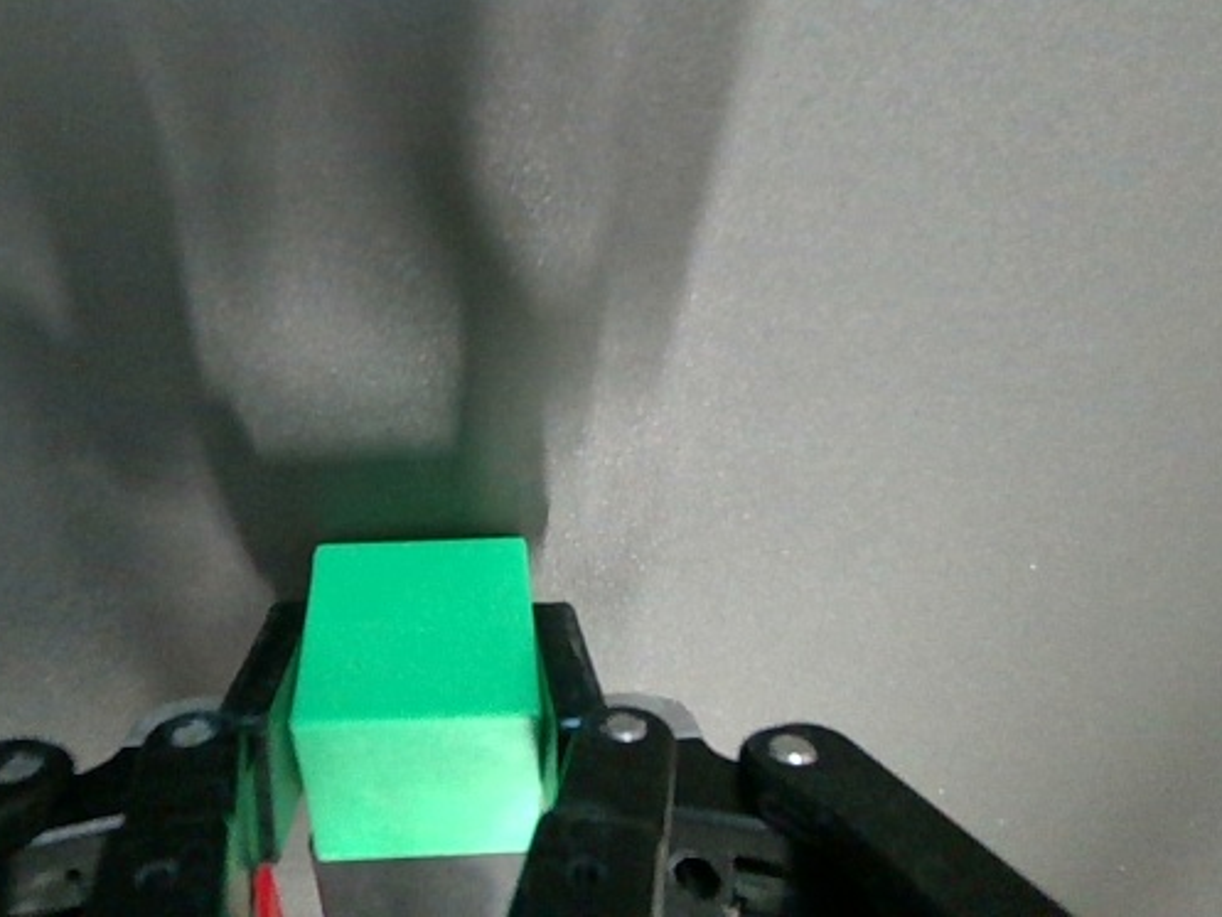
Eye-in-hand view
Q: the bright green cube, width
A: My estimate is 33 mm.
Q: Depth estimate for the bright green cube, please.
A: The bright green cube sits about 130 mm away.
